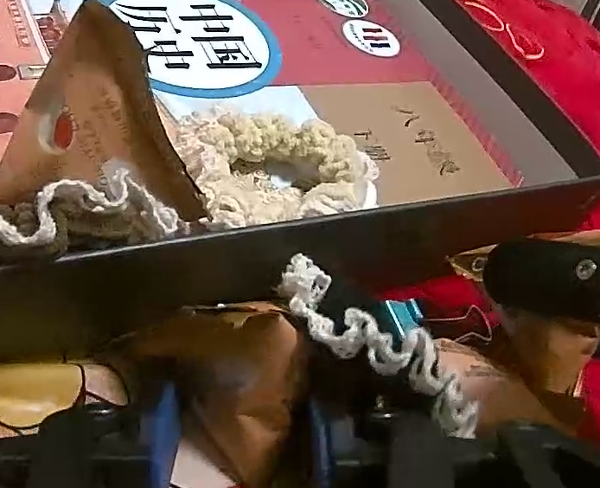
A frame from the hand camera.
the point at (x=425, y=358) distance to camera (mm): 121
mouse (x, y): Can't see any mouse.
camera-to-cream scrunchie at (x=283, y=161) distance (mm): 214
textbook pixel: (x=317, y=57)
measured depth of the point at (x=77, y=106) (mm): 142
